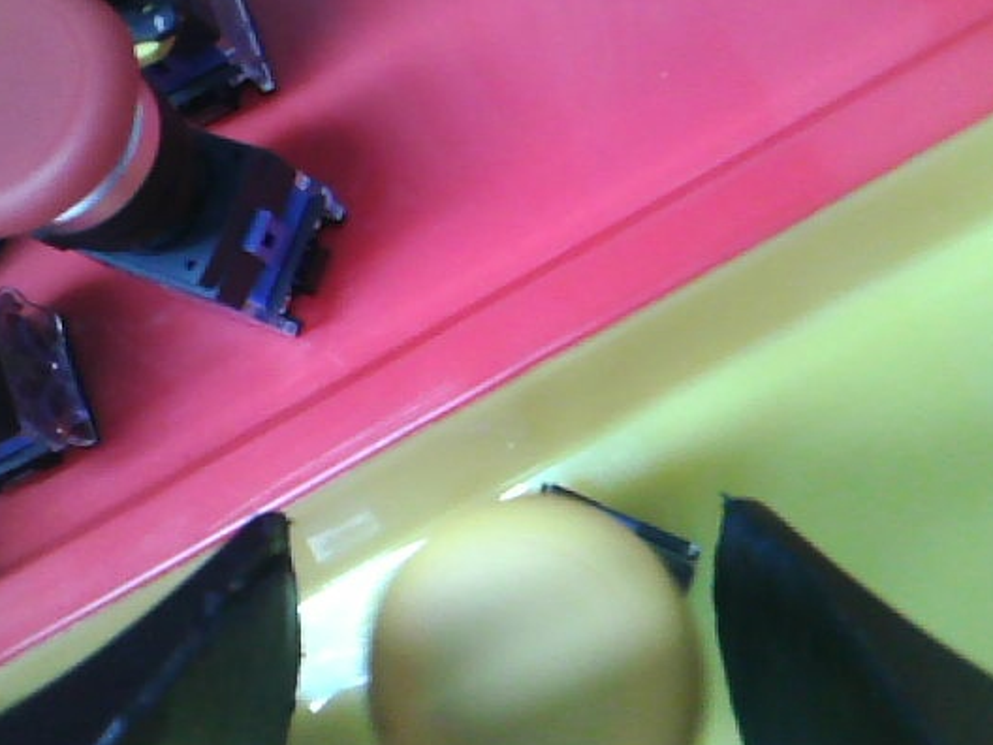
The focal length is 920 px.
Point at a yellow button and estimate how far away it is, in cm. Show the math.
Position in the image: (533, 646)
Endpoints: (371, 643), (696, 643)
Apparent size = 696 - 371 = 325 px
Actual size ≈ 3.7 cm
Depth = focal length * actual size / apparent size = 920 * 3.7 / 325 = 10.5 cm
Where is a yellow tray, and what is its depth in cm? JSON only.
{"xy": [920, 364], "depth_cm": 17.4}
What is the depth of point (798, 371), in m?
0.179
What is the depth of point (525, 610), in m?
0.103
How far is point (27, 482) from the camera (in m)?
0.201
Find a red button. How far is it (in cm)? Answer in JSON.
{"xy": [27, 110], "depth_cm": 12.9}
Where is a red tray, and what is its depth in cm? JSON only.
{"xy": [617, 102], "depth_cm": 19.6}
